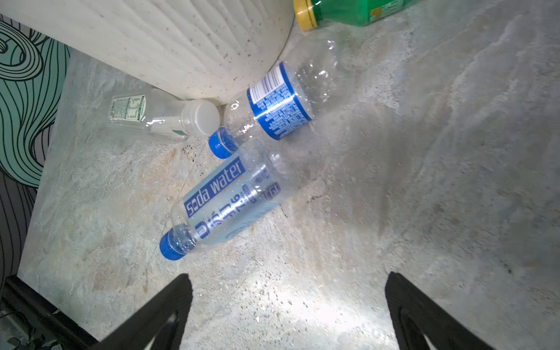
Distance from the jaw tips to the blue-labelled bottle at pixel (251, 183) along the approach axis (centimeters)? Roughly 8.2 centimeters.
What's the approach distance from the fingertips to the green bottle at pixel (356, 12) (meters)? Roughly 0.156 meters.
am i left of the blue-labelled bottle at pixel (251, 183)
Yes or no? No.
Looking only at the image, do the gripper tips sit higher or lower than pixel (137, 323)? Higher.
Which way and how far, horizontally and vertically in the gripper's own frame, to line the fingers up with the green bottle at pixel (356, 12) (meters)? 0.064 meters to the right, 0.128 meters up.
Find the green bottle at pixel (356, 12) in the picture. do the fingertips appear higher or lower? Lower.
